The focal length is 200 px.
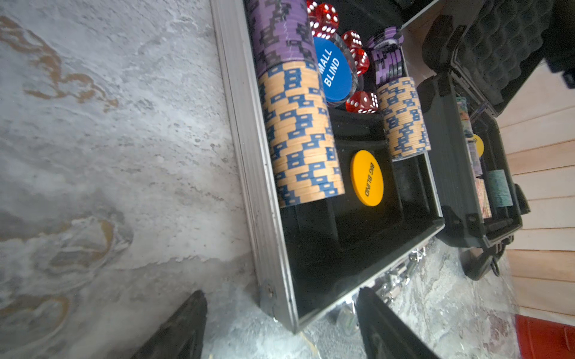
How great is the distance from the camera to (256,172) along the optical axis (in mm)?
99

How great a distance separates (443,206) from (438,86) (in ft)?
0.475

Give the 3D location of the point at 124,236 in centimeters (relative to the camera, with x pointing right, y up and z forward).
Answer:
(-6.8, -2.1, 8.6)

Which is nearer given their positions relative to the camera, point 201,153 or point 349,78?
point 201,153

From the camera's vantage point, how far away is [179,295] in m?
0.093

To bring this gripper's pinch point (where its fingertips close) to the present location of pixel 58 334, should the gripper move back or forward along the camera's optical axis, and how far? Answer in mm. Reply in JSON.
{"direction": "back", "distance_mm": 24}

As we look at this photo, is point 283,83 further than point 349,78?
No

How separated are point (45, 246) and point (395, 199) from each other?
8.83 inches

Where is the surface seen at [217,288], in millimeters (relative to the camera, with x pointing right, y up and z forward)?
(-33, -50, 103)

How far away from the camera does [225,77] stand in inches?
4.71

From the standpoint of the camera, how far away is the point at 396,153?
18.3 centimetres

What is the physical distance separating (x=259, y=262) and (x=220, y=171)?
52 millimetres

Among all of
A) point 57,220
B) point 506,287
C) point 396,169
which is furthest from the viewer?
point 506,287

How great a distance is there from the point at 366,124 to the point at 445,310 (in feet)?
0.800

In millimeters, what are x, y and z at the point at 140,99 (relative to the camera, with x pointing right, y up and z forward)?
(-70, 39, 99)

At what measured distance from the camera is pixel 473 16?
23.5 cm

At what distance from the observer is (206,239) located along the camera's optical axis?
104 millimetres

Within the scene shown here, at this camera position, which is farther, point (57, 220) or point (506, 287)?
point (506, 287)

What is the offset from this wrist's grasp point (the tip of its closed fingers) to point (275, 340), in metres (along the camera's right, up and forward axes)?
(-0.004, -0.034, 0.020)

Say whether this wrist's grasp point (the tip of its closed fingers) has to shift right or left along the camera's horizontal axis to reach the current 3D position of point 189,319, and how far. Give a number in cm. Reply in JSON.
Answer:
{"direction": "left", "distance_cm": 3.6}

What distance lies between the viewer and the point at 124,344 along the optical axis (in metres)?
0.080

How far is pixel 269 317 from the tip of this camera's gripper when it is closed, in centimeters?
3.1

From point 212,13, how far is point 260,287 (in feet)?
0.522

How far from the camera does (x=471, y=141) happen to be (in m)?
0.289

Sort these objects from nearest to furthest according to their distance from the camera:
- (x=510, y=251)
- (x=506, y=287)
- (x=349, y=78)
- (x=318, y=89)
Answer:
(x=318, y=89), (x=349, y=78), (x=506, y=287), (x=510, y=251)

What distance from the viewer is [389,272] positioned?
0.186m

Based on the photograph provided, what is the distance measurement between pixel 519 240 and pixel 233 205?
795 millimetres
